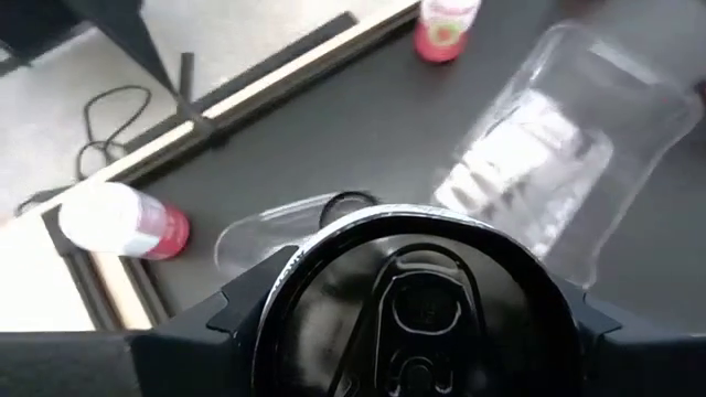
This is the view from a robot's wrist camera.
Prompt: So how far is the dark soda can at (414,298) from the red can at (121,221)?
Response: approx. 33.6 cm

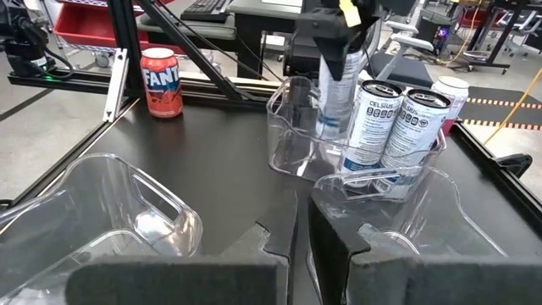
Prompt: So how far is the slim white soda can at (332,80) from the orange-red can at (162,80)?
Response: approx. 31.1 cm

